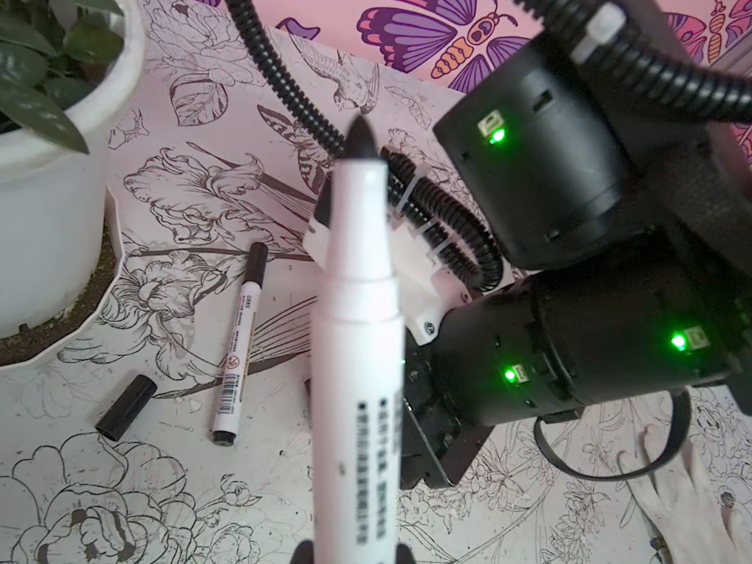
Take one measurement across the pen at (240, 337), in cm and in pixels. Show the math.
True size ≈ 13.7 cm
Opposite edges: (222, 445), (256, 242)
Size in pixels = √((256 - 222)² + (445 - 242)²) = 206 px
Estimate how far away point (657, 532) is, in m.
0.384
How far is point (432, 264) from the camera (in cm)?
21.3
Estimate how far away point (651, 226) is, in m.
0.135
